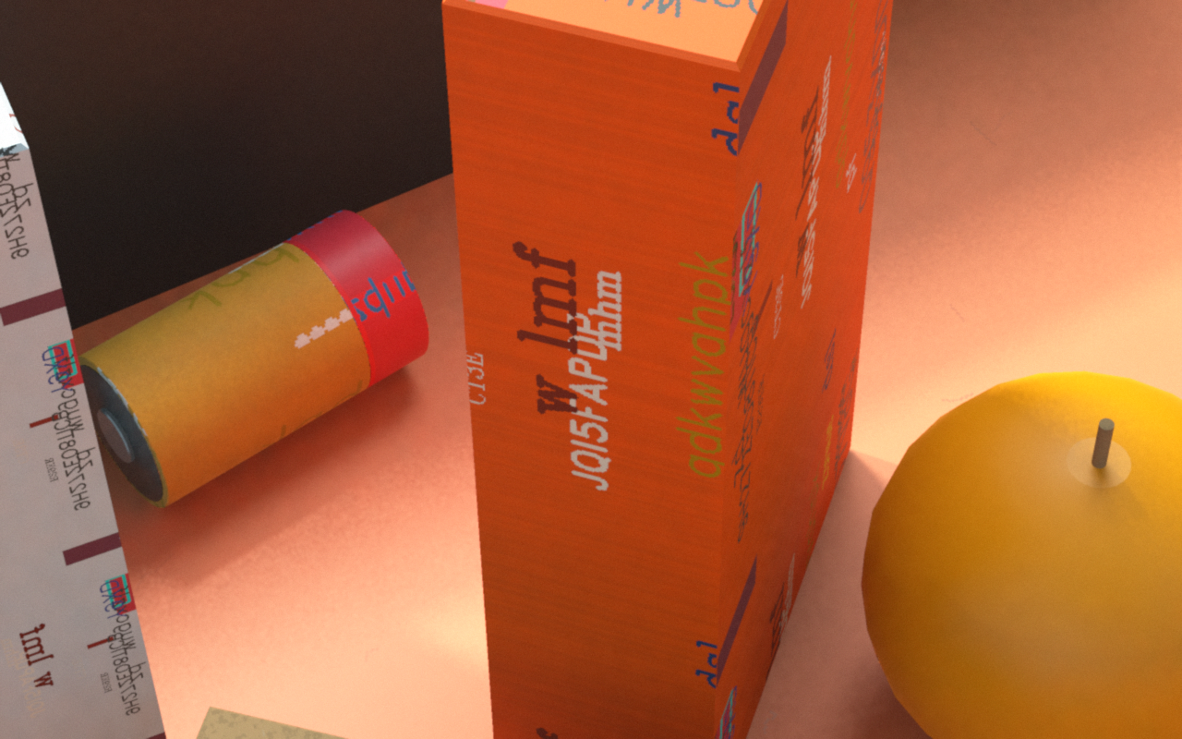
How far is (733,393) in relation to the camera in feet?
1.358

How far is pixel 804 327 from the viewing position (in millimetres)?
465

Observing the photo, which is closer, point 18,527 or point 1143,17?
point 18,527

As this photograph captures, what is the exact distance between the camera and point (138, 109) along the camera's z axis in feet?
1.804

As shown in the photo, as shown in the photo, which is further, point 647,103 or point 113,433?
point 113,433

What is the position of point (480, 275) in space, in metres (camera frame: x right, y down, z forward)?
(-0.016, -0.013, 0.407)

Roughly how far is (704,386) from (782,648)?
0.438ft

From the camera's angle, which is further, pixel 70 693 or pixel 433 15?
pixel 433 15

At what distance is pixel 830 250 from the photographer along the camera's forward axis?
471 mm

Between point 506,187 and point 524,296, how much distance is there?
22 millimetres

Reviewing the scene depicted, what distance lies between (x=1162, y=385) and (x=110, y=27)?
8.53 inches

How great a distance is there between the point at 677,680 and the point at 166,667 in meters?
0.111

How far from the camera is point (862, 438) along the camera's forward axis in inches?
22.17

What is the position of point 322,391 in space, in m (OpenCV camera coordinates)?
(-0.051, 0.004, 0.549)

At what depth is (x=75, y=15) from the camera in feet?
1.722

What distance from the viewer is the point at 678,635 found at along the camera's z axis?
45.9 cm

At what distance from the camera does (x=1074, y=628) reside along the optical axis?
1.522 ft

